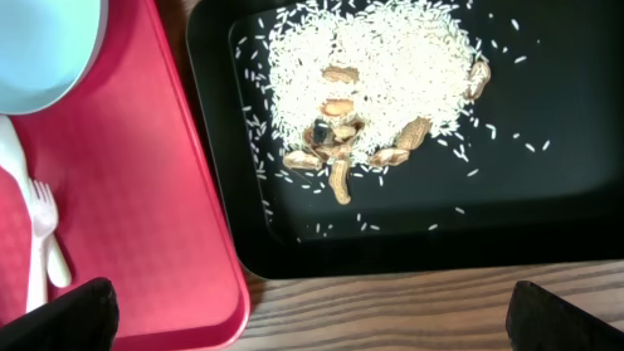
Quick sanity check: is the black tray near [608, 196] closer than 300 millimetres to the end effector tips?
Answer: Yes.
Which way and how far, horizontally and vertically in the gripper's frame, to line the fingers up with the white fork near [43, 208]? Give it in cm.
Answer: 23.1 centimetres left and 11.8 centimetres down.
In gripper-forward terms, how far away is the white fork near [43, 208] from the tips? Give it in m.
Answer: 0.220 metres.
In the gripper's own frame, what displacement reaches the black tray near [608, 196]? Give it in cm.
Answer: 18.0 centimetres right, 5.8 centimetres down and 14.3 centimetres forward.
